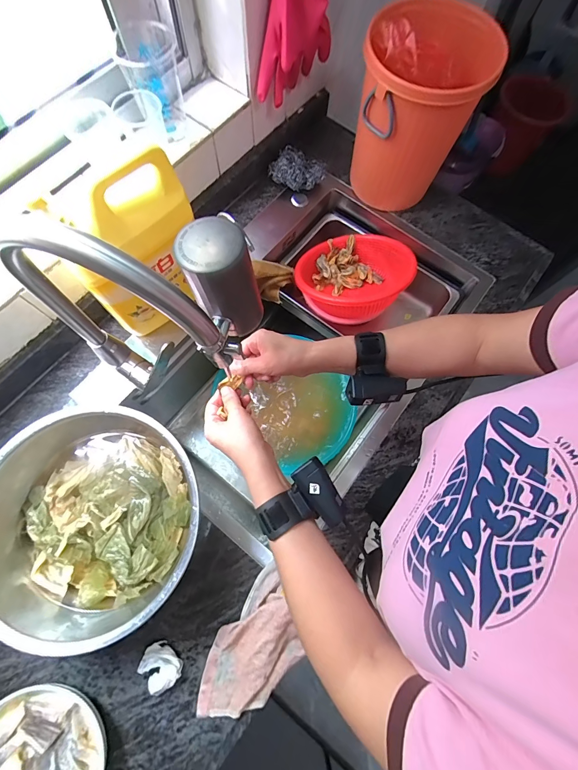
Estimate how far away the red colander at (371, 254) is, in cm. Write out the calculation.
Edge pixels: (294, 273), (416, 273)
Physical size ~ 25.6 cm
Apparent size = 416 - 294 = 122 px
Focal length ~ 340 px
Distance from the camera = focal length * physical size / apparent size = 340 * 25.6 / 122 = 71.3 cm
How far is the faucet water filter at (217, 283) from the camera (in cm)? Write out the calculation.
Edge pixels: (195, 220), (252, 332)
Physical size ~ 12.3 cm
Apparent size = sqrt((252 - 195)**2 + (332 - 220)**2) = 126 px
Distance from the camera = focal length * physical size / apparent size = 340 * 12.3 / 126 = 33.2 cm
